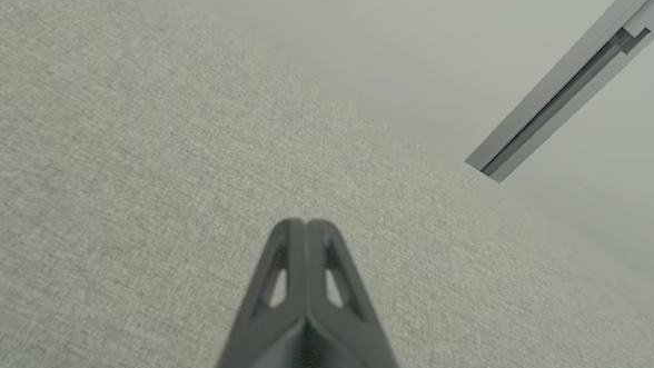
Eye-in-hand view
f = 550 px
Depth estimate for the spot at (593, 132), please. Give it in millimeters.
724 mm

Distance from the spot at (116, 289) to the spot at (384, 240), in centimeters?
14 cm

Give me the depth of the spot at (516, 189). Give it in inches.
31 in

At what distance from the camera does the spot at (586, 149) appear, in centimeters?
74 cm

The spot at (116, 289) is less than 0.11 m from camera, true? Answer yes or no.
no

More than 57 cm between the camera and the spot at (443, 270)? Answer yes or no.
no

